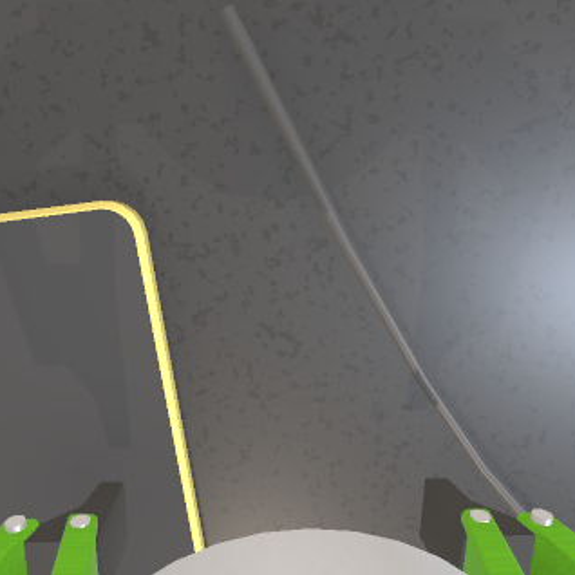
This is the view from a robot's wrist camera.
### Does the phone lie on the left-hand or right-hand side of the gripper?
To grasp the phone, the jaws have to slide left.

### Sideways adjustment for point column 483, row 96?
The off-center distance of point column 483, row 96 from the gripper centerline is 0.06 metres to the right.

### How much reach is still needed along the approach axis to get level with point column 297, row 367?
Ignoring sideways offset, point column 297, row 367 is ahead of the fingertips along the gripper's pointing direction by 0.02 metres.

